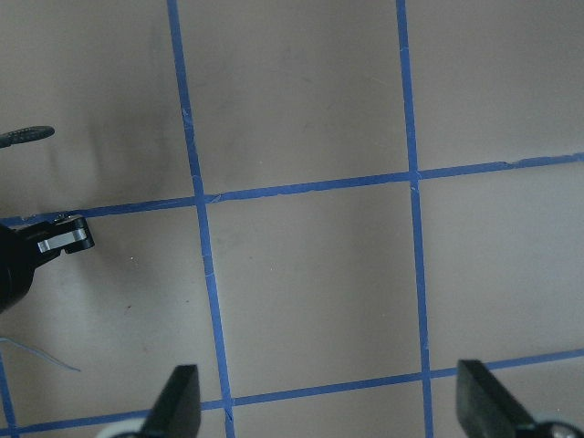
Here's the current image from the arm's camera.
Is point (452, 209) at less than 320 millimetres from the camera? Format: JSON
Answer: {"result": false}
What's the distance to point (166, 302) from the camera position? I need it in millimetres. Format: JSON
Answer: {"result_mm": 477}
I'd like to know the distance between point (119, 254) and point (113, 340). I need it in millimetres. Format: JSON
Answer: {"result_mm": 101}
